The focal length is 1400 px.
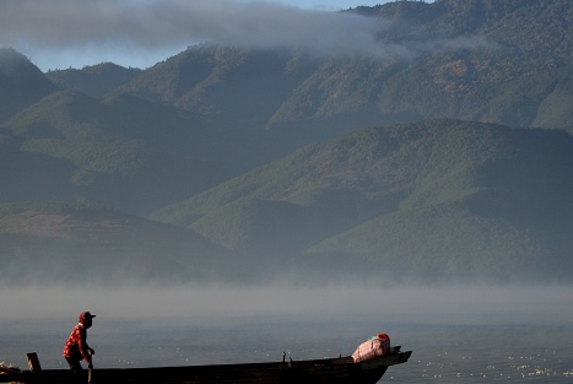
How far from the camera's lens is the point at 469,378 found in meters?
53.9

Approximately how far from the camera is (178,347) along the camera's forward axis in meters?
79.2

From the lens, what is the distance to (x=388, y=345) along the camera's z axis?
46592mm

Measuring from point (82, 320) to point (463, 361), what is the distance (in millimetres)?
23267

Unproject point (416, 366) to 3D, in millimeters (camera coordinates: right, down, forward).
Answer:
(5635, 7558, 60425)

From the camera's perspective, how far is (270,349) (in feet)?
251

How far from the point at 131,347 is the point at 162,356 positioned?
8.69 metres

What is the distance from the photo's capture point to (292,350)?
74901 mm

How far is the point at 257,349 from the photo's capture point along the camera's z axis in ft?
251

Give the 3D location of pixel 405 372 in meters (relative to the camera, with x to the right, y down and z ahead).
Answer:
(4.89, 7.41, 57.27)

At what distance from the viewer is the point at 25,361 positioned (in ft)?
224

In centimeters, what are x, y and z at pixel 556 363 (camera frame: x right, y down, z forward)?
(1177, 750, 6051)

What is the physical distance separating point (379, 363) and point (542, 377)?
10334mm

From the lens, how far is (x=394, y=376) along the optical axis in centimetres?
5546

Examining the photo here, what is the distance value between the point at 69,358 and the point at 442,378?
1536cm

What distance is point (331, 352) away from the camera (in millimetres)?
72480
